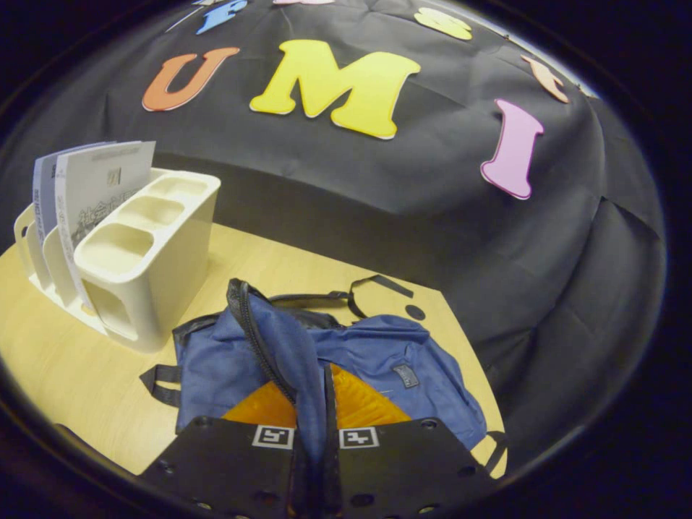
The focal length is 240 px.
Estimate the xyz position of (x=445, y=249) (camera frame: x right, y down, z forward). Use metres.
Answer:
(0.259, -0.034, 0.579)

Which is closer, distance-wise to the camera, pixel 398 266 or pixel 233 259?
pixel 233 259

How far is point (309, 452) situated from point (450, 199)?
1.863 feet

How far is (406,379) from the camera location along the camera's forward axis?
269 mm

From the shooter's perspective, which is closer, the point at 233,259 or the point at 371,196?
the point at 233,259

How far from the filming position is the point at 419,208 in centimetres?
52.2

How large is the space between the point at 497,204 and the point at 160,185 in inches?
27.24

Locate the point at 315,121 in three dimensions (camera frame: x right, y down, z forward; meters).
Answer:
(-0.055, -0.360, 0.454)

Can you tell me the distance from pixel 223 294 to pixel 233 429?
0.338m

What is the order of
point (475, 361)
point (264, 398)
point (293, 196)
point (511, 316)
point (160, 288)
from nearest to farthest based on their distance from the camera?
point (264, 398), point (160, 288), point (475, 361), point (293, 196), point (511, 316)

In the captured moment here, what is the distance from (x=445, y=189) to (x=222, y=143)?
544mm

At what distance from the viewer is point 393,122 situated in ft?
1.462

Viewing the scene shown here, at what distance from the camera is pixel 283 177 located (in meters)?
0.505

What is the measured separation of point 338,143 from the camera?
47.4 cm

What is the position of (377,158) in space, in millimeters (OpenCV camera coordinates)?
(75, -253, 482)

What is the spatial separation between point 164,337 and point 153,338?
21mm

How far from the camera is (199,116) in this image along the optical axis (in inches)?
16.77

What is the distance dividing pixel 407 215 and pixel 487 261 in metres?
0.279

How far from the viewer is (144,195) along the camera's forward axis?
22.5 centimetres

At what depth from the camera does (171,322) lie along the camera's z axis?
0.737 ft

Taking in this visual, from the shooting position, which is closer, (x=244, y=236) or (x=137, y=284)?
(x=137, y=284)

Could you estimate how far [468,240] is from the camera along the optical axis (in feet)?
1.829

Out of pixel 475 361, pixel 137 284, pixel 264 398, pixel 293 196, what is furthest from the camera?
pixel 293 196
